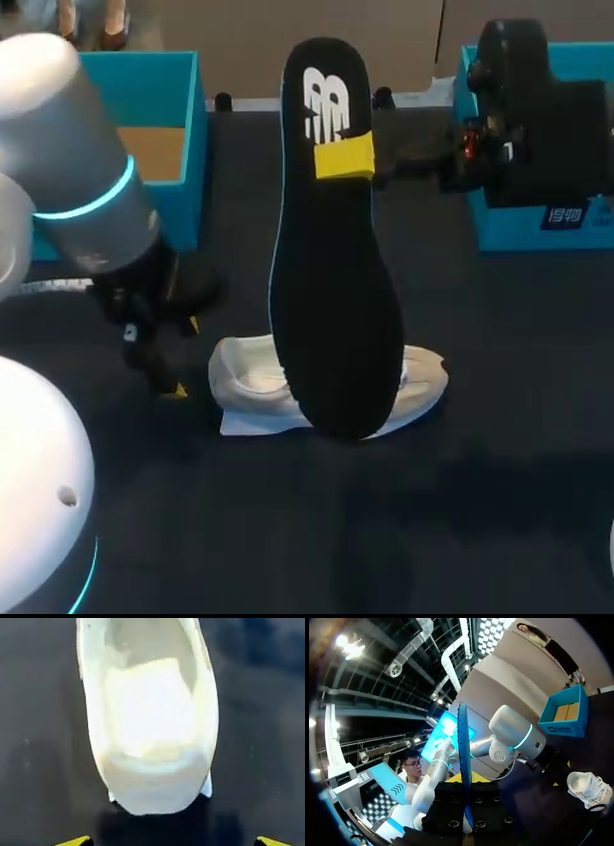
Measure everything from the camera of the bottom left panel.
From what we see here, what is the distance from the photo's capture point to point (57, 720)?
236 millimetres

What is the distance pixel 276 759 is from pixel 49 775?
0.23 metres

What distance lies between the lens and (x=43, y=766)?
22.1 centimetres

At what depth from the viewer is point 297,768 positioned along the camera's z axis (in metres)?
0.20

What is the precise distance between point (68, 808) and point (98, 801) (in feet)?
0.11

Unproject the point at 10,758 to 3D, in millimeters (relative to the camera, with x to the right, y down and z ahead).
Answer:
(-167, 26, 227)

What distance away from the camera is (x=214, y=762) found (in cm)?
21.1

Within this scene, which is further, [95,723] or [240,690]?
[240,690]

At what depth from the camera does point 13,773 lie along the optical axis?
0.725 ft

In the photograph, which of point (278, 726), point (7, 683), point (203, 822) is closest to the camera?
point (203, 822)

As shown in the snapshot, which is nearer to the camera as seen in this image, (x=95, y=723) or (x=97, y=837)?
(x=95, y=723)

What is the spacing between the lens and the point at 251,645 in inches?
9.93

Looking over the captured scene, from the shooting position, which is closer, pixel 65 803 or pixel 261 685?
pixel 65 803

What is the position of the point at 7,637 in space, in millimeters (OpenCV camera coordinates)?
(-238, -158, 290)

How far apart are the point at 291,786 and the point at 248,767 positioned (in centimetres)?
5.3

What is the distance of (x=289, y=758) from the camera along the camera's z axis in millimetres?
206

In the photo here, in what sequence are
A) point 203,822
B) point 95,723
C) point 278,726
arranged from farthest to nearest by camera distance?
point 278,726, point 203,822, point 95,723

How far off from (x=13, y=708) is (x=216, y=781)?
252mm

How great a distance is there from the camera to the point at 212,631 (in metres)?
0.26

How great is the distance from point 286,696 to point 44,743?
0.28 metres

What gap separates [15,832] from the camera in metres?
0.20

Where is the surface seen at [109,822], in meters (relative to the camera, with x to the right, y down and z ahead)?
(-0.043, 0.084, 0.200)

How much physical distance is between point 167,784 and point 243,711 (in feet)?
0.51
